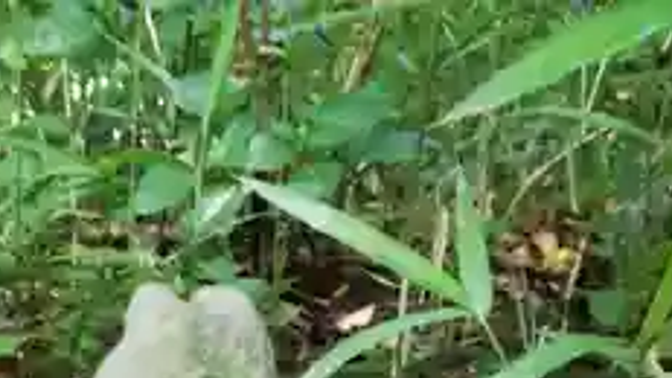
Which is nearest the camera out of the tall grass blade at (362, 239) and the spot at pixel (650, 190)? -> The tall grass blade at (362, 239).
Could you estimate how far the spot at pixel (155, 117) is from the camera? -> About 1.5 metres.
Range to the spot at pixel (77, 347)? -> About 1.4 metres.
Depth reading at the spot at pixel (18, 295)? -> About 1.4 metres.
